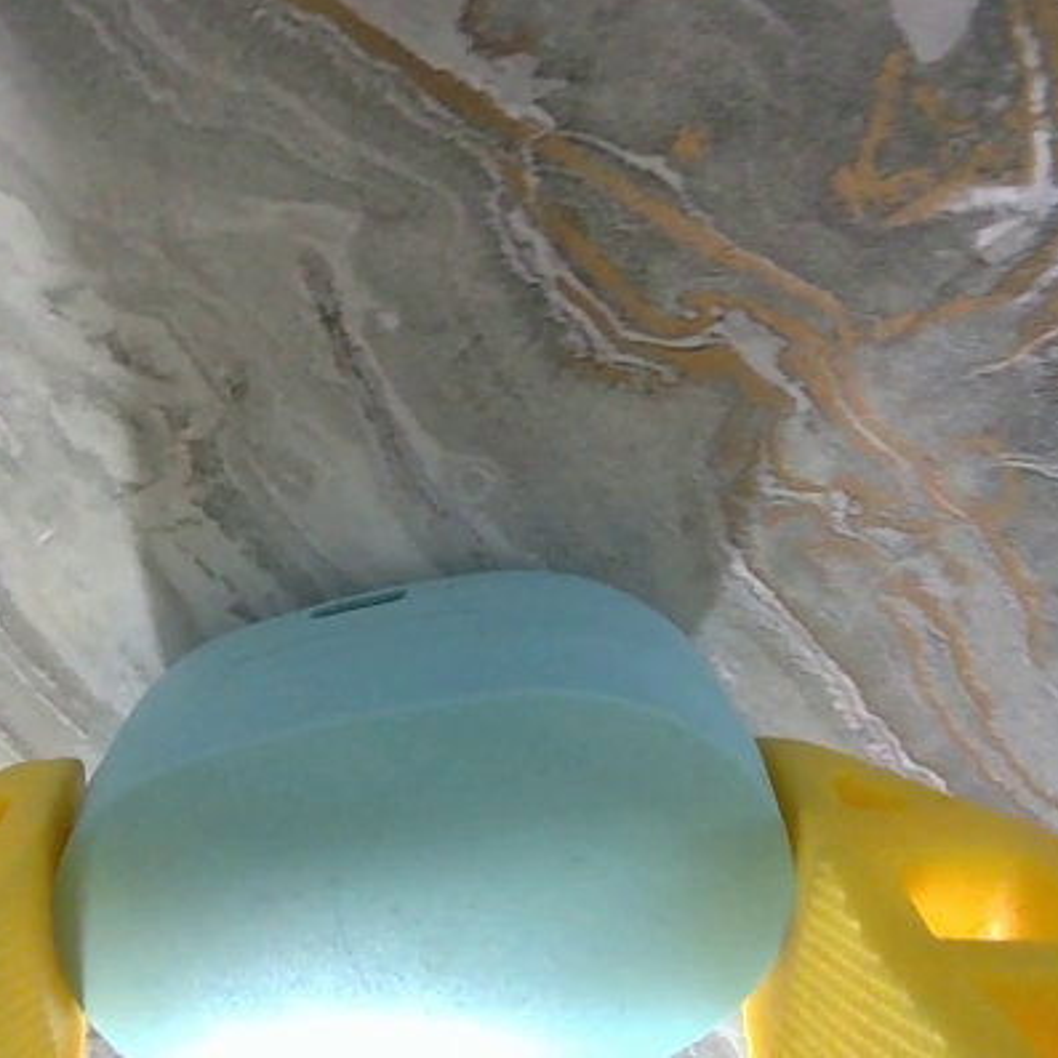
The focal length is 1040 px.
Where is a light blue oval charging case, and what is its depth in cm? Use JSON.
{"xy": [457, 816], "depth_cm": 7.3}
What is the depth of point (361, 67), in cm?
8.3
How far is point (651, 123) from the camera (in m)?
0.084
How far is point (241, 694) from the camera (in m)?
0.081
